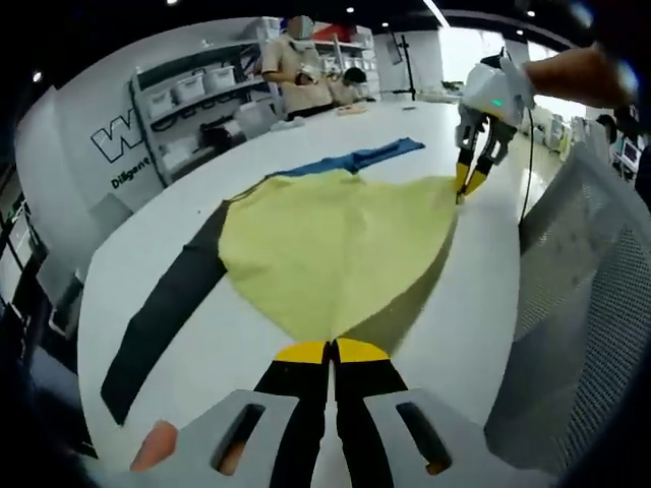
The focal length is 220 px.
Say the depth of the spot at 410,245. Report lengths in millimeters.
Roughly 239 mm.
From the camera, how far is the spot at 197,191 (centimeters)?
Roughly 56.6 cm.
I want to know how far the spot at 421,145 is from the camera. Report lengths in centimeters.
Roughly 49.7 cm.
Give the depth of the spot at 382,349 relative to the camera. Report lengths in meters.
Roughly 0.160 m.
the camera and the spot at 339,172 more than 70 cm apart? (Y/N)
N.
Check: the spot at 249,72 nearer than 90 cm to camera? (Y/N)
N.
